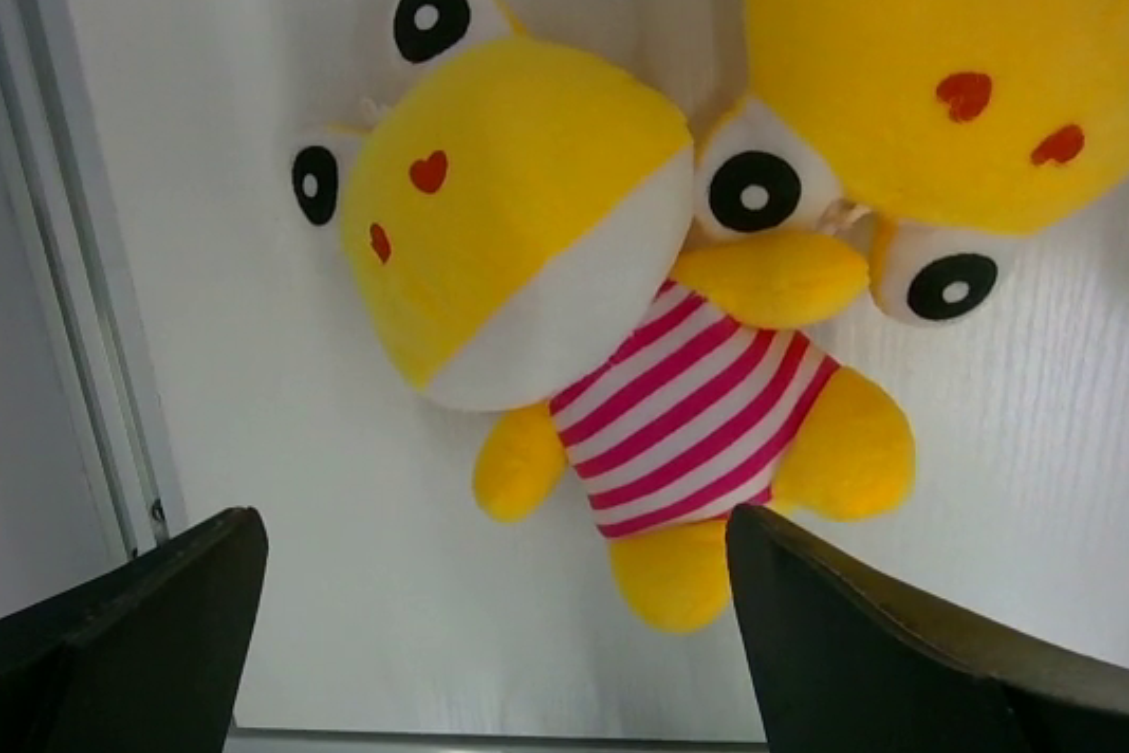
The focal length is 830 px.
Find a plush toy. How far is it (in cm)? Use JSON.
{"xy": [510, 214], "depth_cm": 20.7}
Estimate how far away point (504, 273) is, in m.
0.212
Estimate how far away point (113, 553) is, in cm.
39.7
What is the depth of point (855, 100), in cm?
19.4
